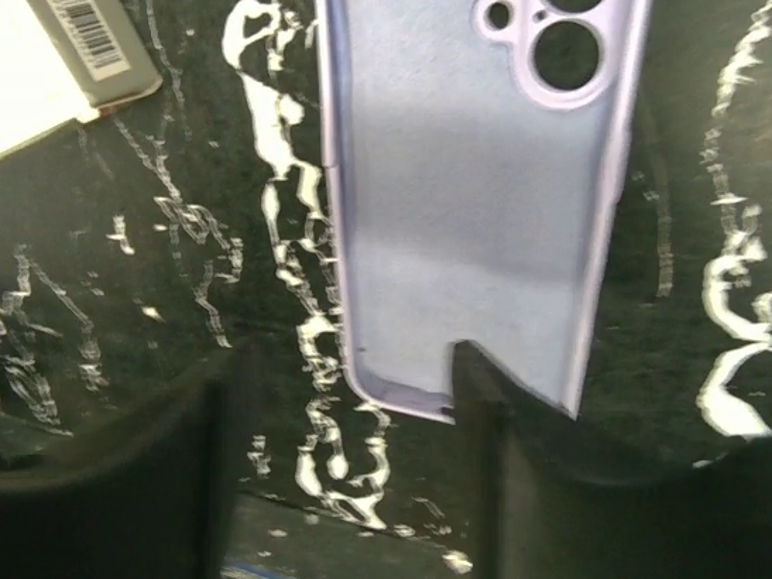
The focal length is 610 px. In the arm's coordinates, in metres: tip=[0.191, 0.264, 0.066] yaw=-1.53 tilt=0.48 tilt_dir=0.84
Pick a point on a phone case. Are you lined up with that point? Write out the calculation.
Phone case: pixel (476, 157)
Where the gripper would land: (411, 260)
Offset right in the picture ≈ 0.017 m
Offset up in the picture ≈ 0.035 m
Picture right, in the arm's axes = (cos(yaw), sin(yaw)) = (cos(-1.53), sin(-1.53)) = (0.041, -0.999)
Picture up, in the arm's axes = (-sin(yaw), cos(yaw)) = (0.999, 0.041)
Move = offset right × picture right + offset up × picture up = 0.017 × (0.041, -0.999) + 0.035 × (0.999, 0.041) = (0.036, -0.016) m
New position = tip + move = (0.191, 0.264) + (0.036, -0.016) = (0.227, 0.248) m
Distance to move = √(0.036² + (-0.016)²) = 0.039 m
Lined up (within 0.02 m)? 0.039 ≥ 0.02, so no
